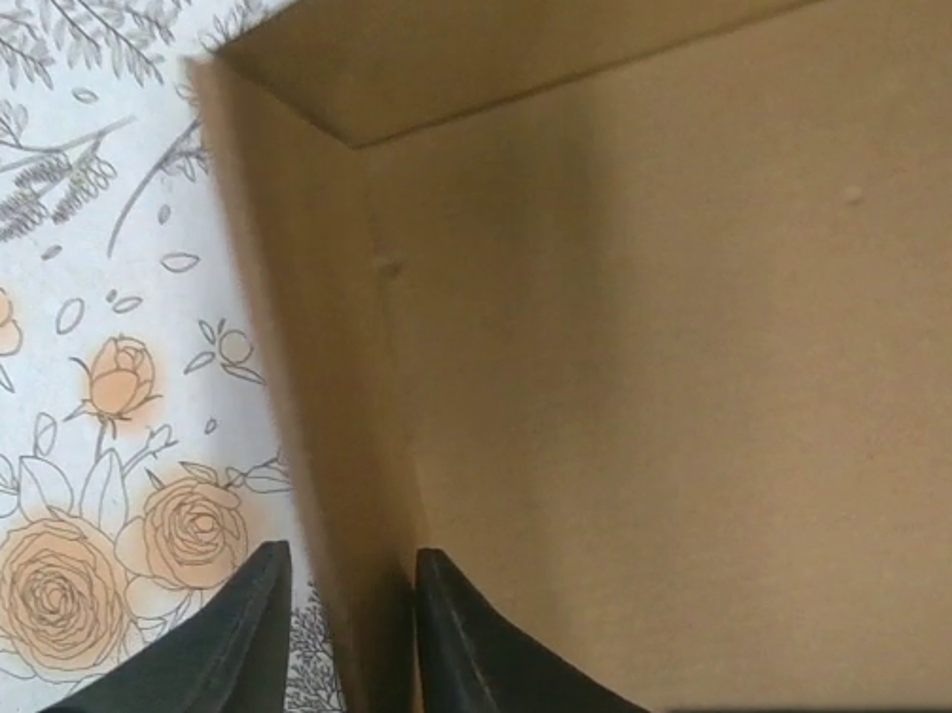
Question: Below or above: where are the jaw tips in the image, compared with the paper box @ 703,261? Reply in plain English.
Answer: The jaw tips appear below the paper box @ 703,261 in the image.

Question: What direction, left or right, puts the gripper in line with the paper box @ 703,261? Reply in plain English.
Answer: Right for the paper box @ 703,261.

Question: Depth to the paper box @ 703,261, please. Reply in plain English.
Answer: Maybe 15.5 centimetres.

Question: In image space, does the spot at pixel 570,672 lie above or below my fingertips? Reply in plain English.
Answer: The spot at pixel 570,672 appears below the fingertips in the image.

